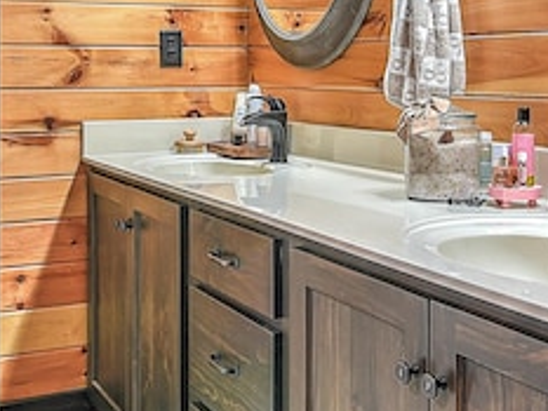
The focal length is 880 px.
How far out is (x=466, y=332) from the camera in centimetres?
117

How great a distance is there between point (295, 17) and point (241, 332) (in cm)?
121

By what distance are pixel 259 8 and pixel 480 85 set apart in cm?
104

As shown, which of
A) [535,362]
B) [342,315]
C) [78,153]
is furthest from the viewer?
[78,153]

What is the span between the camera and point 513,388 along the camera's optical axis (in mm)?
1105

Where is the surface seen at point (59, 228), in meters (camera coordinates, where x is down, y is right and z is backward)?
(0.07, -0.66, -2.73)

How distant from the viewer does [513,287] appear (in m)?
1.10

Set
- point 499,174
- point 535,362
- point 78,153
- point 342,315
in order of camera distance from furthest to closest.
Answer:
1. point 78,153
2. point 499,174
3. point 342,315
4. point 535,362

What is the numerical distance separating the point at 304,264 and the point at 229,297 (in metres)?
0.32

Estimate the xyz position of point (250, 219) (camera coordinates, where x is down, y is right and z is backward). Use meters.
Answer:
(0.02, -0.05, -1.69)

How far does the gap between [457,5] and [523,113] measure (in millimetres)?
297

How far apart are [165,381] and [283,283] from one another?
0.67 meters

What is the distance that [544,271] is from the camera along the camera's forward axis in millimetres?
1526

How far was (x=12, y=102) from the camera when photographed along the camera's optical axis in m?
2.62

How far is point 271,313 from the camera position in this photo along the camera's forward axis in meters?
1.65

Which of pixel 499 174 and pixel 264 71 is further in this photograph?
pixel 264 71

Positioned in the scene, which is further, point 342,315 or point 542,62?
point 542,62

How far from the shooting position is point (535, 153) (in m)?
1.81

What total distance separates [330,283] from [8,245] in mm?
1496

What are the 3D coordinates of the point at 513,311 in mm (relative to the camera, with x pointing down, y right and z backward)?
(124, 287, -1087)

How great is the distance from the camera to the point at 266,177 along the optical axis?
2.29 meters

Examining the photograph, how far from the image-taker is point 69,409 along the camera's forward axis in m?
2.79

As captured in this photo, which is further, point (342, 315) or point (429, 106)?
point (429, 106)
